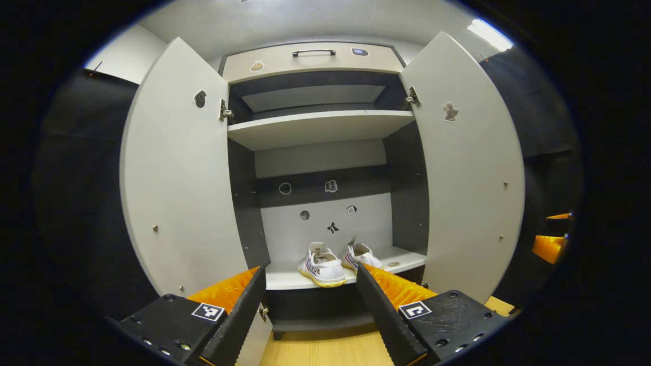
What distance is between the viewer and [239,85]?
35.7cm

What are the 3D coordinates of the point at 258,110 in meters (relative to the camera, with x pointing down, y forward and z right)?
(-0.304, 0.579, -0.239)

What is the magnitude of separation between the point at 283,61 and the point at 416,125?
379mm

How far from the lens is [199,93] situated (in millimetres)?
218

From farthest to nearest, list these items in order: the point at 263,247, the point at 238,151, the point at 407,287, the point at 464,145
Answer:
the point at 263,247 → the point at 238,151 → the point at 464,145 → the point at 407,287

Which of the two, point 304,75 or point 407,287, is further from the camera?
point 304,75

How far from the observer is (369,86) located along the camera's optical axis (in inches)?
18.67

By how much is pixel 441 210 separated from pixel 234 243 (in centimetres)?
45.5

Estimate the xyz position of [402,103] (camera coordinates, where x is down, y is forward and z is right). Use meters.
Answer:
(-0.249, 0.422, 0.215)

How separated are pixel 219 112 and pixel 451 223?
21.72 inches

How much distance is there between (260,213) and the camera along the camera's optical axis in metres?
0.605

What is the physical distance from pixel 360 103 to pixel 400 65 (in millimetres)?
263

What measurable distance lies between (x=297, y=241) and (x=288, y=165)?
0.312 meters

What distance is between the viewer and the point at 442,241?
0.332m

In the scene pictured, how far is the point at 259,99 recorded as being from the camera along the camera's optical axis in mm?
485

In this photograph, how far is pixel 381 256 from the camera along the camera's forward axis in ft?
1.688

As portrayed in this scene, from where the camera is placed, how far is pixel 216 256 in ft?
0.788

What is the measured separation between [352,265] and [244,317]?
361mm

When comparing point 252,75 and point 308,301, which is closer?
point 252,75

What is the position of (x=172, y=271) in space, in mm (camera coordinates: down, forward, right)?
(115, 126, -175)

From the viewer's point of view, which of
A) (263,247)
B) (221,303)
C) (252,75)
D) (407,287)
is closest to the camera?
(221,303)

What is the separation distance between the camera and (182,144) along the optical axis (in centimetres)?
18.9

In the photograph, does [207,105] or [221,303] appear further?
[207,105]
